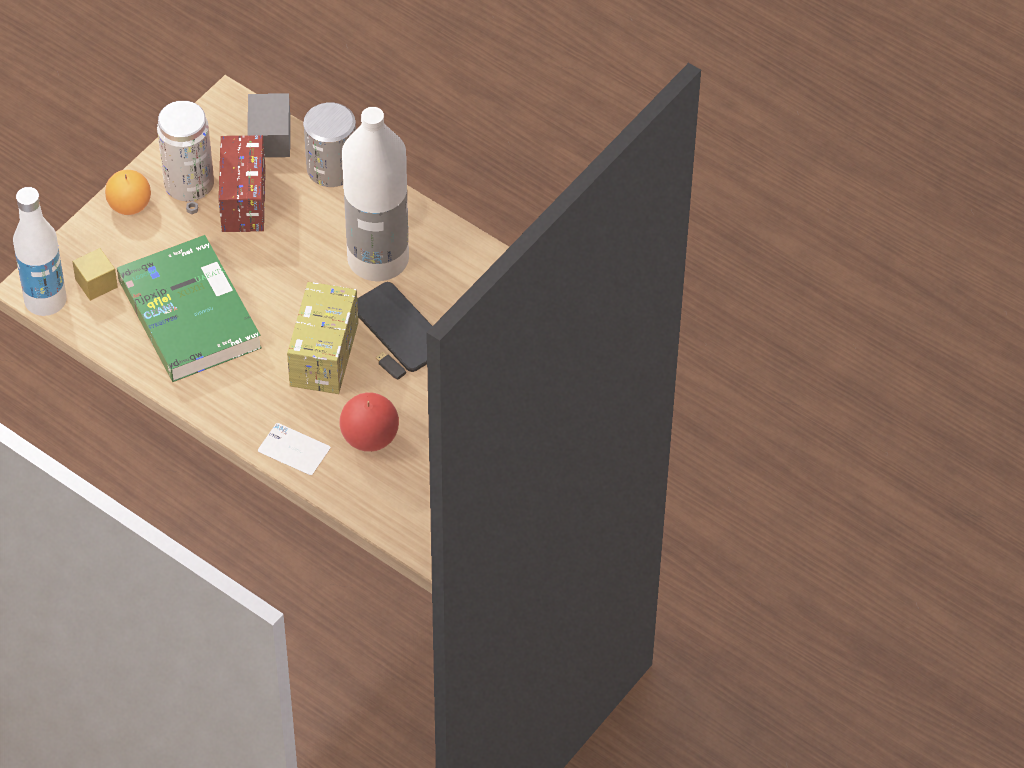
Let me check the distance from the bottle at column 375, row 199 to the box at column 242, row 183.
(A) 0.12 metres
(B) 0.25 metres
-> B
What's the depth to the box at column 242, row 183?
(A) 2.47 metres
(B) 1.29 metres
(C) 9.05 metres
(D) 4.73 metres
-> D
Tell me the distance from the viewpoint to the bottle at column 375, row 199.
(A) 2.79 metres
(B) 4.58 metres
(C) 7.51 metres
-> B
